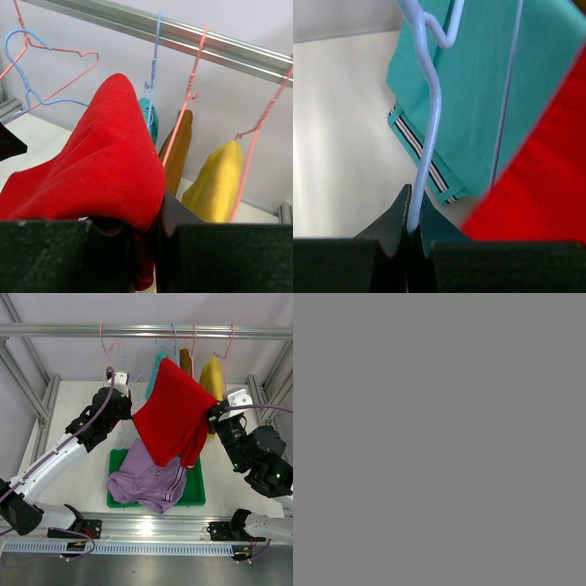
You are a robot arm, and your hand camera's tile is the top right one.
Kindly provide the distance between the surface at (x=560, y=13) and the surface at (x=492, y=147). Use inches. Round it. It comes to 6 inches.
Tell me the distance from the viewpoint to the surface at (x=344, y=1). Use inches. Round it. The camera is 20 inches from the surface at (x=344, y=1).
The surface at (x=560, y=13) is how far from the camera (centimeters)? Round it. 22 centimeters, roughly.
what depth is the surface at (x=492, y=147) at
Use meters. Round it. About 0.33 meters from the camera.
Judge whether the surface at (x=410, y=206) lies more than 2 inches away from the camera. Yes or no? Yes
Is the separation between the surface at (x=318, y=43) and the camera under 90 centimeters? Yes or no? Yes
